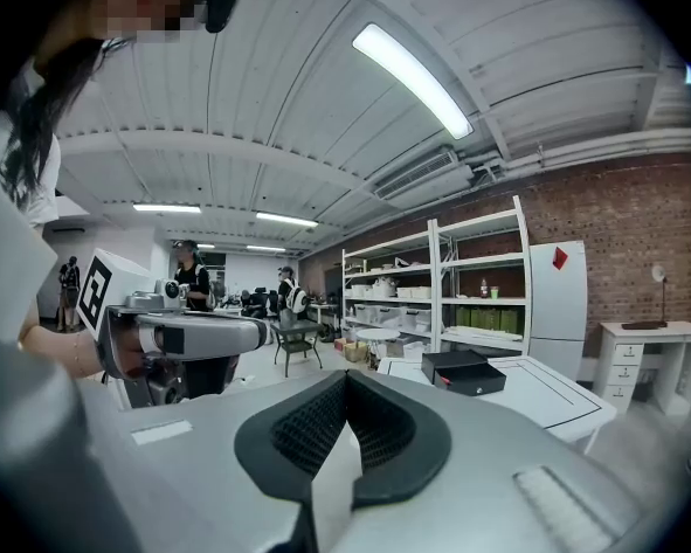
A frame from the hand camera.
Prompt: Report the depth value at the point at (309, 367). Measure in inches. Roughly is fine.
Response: About 96 inches

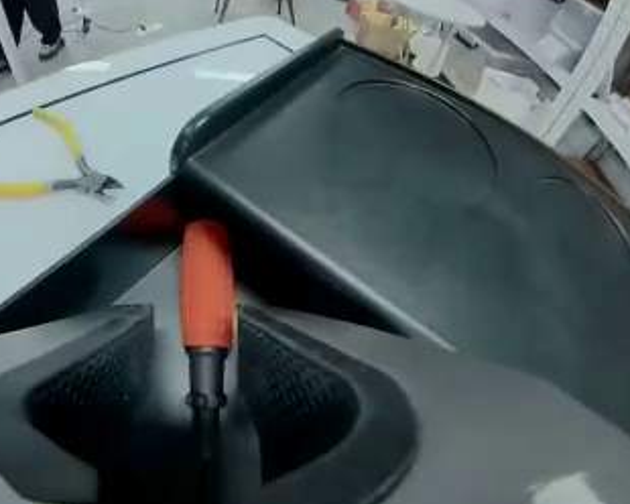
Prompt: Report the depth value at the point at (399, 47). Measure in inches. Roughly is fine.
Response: About 78 inches

